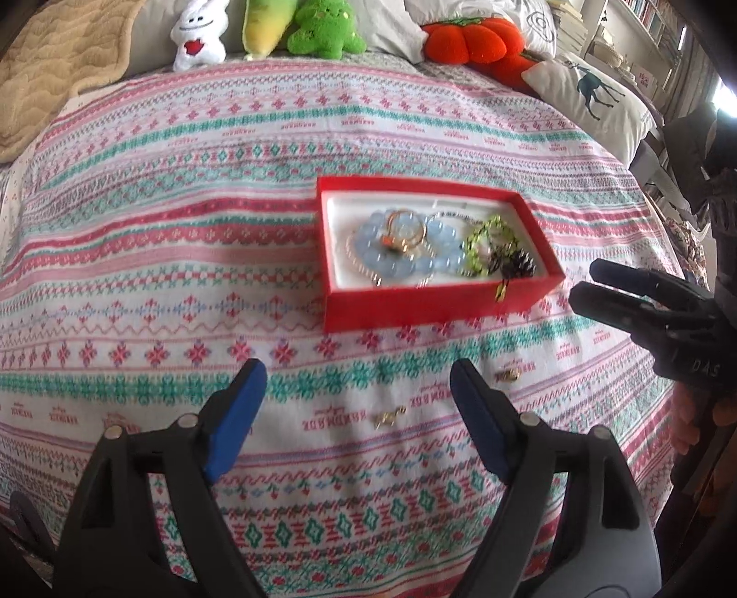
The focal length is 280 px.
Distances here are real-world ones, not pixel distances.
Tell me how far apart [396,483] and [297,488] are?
6.0 cm

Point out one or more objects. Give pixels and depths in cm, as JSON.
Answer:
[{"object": "red box", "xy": [433, 303], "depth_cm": 17.2}, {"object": "bedspread", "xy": [184, 229], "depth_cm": 19.5}]

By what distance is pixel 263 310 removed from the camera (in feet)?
0.60

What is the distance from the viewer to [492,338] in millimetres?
202

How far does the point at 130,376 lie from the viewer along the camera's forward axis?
0.420ft

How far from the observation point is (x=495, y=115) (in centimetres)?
37.9

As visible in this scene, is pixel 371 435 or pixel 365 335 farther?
pixel 365 335

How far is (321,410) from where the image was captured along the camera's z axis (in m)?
0.16

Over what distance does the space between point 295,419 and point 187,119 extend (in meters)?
0.36

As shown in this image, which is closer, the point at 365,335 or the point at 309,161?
the point at 365,335

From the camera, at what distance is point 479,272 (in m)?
0.19

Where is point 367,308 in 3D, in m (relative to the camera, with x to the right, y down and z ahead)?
(0.007, 0.010, 0.164)

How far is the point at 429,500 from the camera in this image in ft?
0.45

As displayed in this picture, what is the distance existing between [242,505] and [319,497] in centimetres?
4.6

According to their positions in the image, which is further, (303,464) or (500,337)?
(500,337)

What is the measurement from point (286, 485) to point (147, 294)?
0.511ft

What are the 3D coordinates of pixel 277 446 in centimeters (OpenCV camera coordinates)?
(-4.6, 9.1, 14.4)

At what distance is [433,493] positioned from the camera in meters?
0.14
